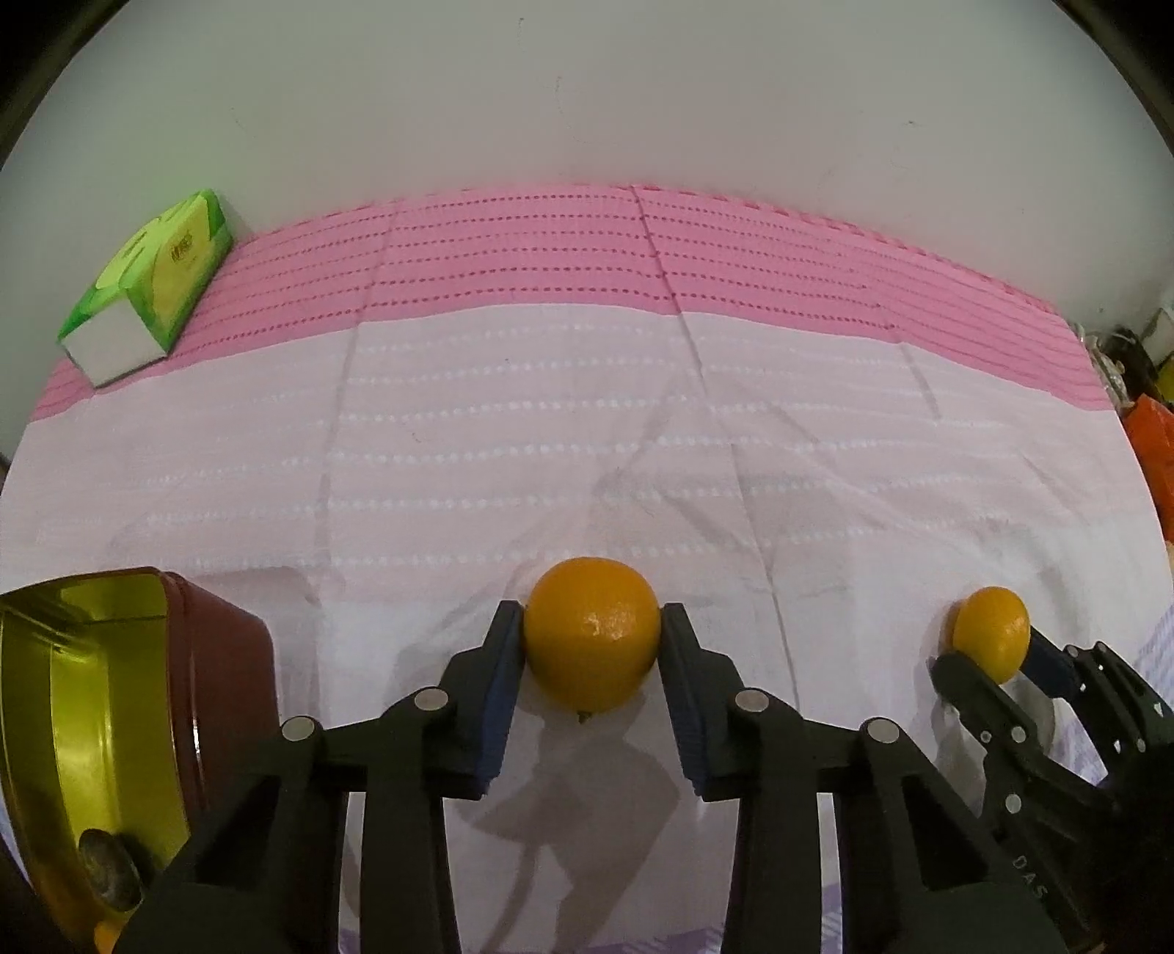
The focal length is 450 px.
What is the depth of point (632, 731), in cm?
11.7
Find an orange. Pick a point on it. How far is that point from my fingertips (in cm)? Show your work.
Where the fingertips would meet: pixel (587, 614), depth ≈ 13.1 cm
Orange: pixel (593, 614), depth ≈ 10.3 cm
Forward = object depth - fingertip depth = 10.3 - 13.1 = -2.8 cm
Right of the fingertips ≈ 0.1 cm
Down from the fingertips ≈ -0.7 cm
Total distance = √(forward² + right² + down²) = √((-2.8)² + 0.1² + (-0.7)²) = 2.9 cm
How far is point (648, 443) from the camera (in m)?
0.163
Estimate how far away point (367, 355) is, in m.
0.175
